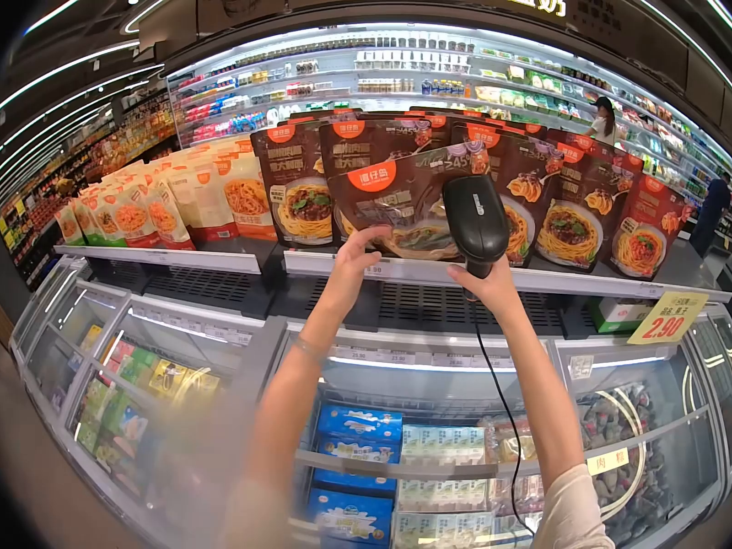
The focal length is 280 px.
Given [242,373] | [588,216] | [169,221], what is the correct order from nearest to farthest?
[588,216], [169,221], [242,373]

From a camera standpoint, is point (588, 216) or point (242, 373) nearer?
point (588, 216)

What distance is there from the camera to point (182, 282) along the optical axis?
86.2 cm

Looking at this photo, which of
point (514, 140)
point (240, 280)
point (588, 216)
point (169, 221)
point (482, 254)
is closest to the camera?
point (482, 254)

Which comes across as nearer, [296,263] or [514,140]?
[514,140]

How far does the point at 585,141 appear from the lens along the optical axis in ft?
1.514

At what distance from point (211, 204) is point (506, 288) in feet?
1.961

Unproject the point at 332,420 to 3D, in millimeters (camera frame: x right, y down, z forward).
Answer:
(-109, 453, 792)

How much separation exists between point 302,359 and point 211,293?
0.652 meters

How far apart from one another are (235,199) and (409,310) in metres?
0.504

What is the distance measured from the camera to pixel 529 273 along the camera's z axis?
1.470 feet

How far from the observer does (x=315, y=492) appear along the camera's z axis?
673 millimetres

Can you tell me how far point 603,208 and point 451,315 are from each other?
0.457 meters

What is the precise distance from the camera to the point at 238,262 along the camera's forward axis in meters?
0.538

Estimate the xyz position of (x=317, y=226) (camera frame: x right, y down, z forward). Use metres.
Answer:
(-0.094, -0.091, 0.534)

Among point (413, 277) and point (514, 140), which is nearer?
point (514, 140)

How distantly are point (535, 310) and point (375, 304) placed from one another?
46.2 cm

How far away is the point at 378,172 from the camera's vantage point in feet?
0.934

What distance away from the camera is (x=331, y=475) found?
0.701m

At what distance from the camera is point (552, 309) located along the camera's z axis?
2.285ft

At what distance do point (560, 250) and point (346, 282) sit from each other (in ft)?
1.434

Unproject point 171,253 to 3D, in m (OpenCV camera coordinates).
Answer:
(-0.484, -0.051, 0.573)

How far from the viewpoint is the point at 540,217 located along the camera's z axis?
1.340 feet
